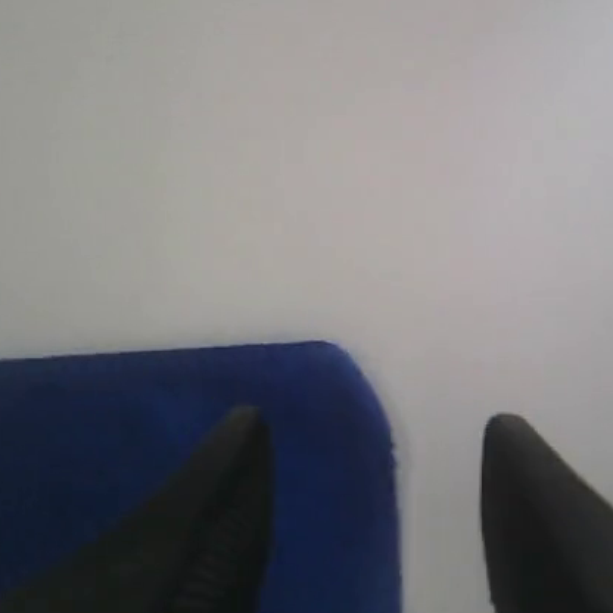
Along the gripper's pointing direction, the towel near (86, 423) lies ahead of the fingertips by 5.6 centimetres.
Horizontally, the towel near (86, 423) is offset from the gripper to the left.
